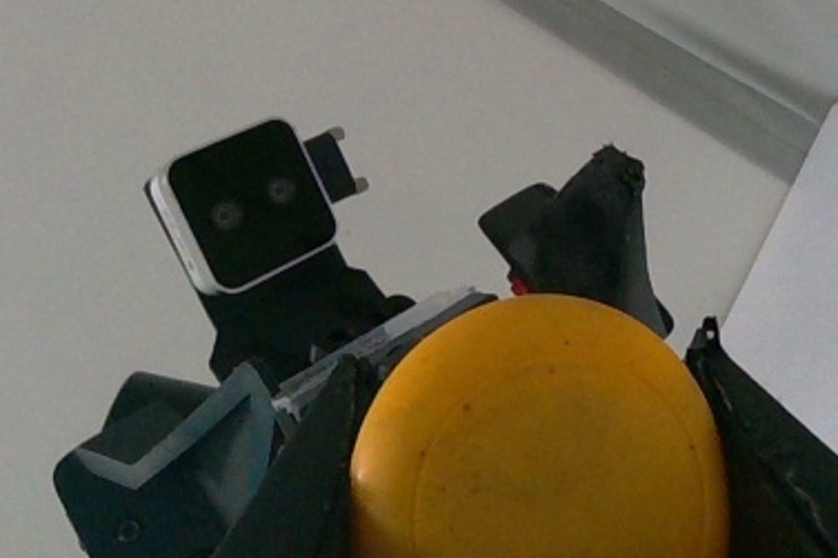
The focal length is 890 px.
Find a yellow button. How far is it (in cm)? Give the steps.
Pixel: (534, 492)
Opposite edges: (352, 492), (725, 492)
Apparent size = 725 - 352 = 373 px
Physical size ≈ 3.4 cm
Depth = focal length * physical size / apparent size = 890 * 3.4 / 373 = 8.1 cm
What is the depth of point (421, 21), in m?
0.869
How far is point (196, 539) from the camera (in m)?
0.200
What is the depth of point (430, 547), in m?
0.076
